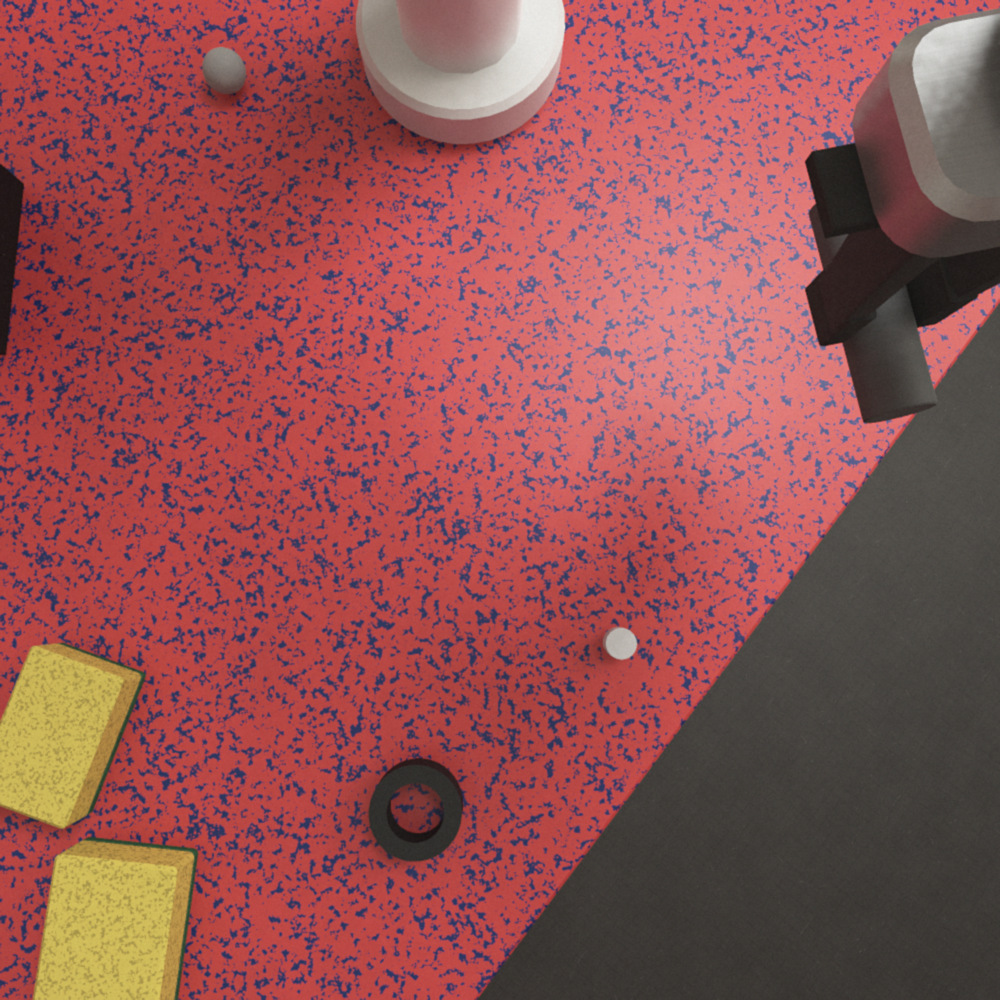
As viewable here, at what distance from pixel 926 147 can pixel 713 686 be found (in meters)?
1.067

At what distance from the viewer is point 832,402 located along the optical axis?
50.5 centimetres

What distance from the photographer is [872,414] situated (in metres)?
0.312

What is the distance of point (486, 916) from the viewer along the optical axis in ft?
1.548

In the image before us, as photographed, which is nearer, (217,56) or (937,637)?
(217,56)

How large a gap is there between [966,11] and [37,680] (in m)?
0.696

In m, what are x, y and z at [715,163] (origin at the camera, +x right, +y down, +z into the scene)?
(0.136, -0.212, 0.521)

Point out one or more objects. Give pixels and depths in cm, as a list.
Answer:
- ball (224,70): 50.2 cm
- sponge (63,731): 45.0 cm

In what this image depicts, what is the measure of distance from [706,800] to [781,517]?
0.780 meters

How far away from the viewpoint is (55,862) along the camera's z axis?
1.448ft

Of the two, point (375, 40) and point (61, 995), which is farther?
point (375, 40)

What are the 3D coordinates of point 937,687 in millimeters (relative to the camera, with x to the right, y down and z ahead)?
(619, 265, 1170)

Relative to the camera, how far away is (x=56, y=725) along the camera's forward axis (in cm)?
45.0

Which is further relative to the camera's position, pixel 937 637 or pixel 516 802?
pixel 937 637

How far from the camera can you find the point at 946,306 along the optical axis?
0.297 m

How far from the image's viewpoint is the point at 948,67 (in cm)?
18.1

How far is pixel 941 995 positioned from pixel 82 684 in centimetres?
121.2

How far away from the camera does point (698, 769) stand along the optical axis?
115.6 centimetres
